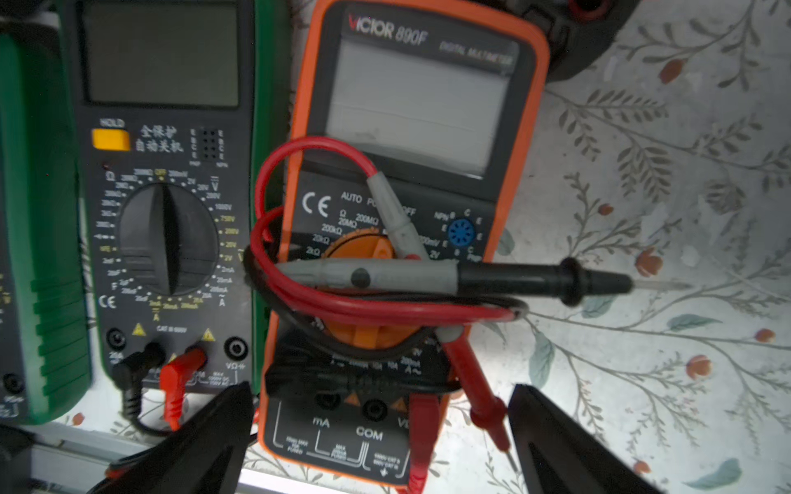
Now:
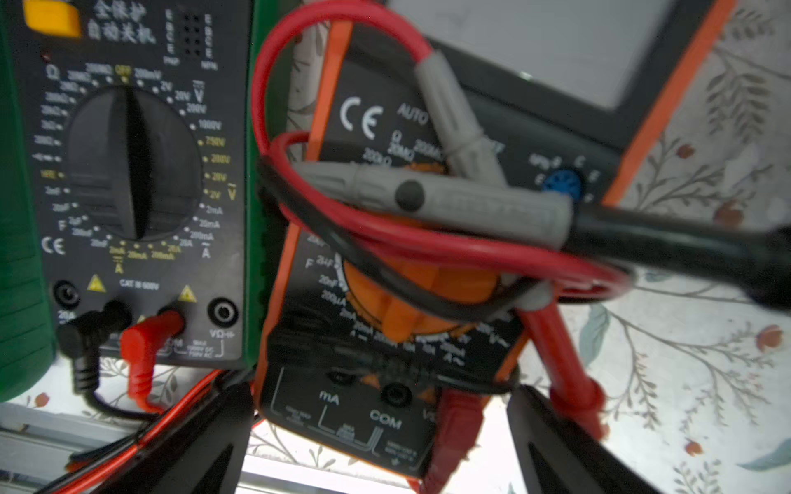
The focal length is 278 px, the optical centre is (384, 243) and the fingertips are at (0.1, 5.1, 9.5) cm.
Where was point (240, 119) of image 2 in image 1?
[245, 201]
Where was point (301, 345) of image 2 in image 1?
[292, 376]
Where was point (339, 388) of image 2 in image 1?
[328, 412]
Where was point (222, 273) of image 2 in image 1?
[234, 317]
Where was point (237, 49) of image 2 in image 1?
[242, 152]
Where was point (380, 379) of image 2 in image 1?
[358, 397]
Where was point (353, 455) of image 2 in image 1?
[346, 473]
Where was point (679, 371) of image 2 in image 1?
[620, 396]
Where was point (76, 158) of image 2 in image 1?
[125, 236]
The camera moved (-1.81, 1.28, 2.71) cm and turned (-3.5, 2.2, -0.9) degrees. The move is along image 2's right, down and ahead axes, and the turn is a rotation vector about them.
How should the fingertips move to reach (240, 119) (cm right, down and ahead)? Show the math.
Match in image 1: (245, 201)
Lens distortion: small
Without the rotation = (245, 201) rotated by (3.5, -2.2, 0.9) degrees = (231, 180)
Disparity in y = 180 - 119 = 61 px
Pixels from centre = 180 - 243 = -63 px
Depth = (focal length * move down - pixels from centre * move ahead) / disparity = (278 * 1.28 - (-63) * 2.71) / 61 = (355.84 - (-170.73)) / 61 = 526.57 / 61 = 8.6 cm
Right of the camera: about -4.5 cm
Down from the camera: about -3.6 cm
From the fingertips = (right, down, depth) - fingertips = (-4.5, -3.6, 8.6) - (0.1, 5.1, 9.5) = (-4.6, -8.7, -0.9) cm
Between the fingers? no
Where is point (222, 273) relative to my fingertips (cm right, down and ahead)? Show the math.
Match in image 1: (234, 317)
Lens distortion: small, but non-square pixels can throw off triangulation
Depth by eye: about 9.8 cm
Right of the camera = (x - centre x) * depth / focal length = (222 - 384) * 9.8 / 278 = -5.7 cm
Down from the camera = (y - centre y) * depth / focal length = (273 - 243) * 9.8 / 278 = 1.1 cm
From the fingertips = (right, down, depth) - fingertips = (-5.7, 1.1, 9.8) - (0.1, 5.1, 9.5) = (-5.8, -4.0, 0.3) cm
Between the fingers? no
